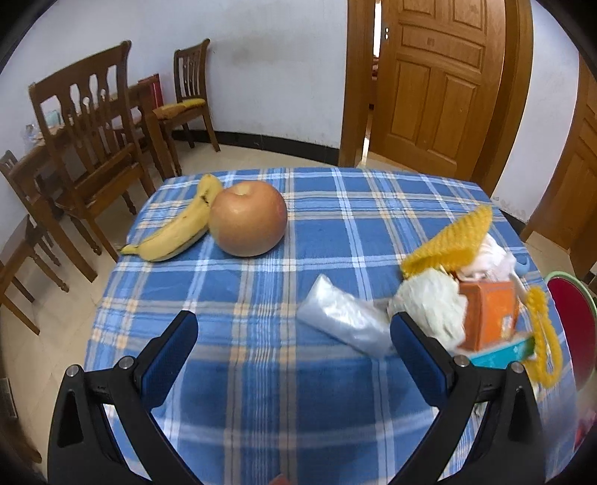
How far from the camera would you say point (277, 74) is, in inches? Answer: Its depth is about 43.5 inches.
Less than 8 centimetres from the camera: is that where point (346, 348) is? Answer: No
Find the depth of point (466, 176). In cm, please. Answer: It's about 114.5 centimetres away.
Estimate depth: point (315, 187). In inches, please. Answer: Around 11.4 inches.
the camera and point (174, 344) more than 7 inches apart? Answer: No
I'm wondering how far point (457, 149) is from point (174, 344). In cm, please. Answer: Close to 162.8 centimetres.
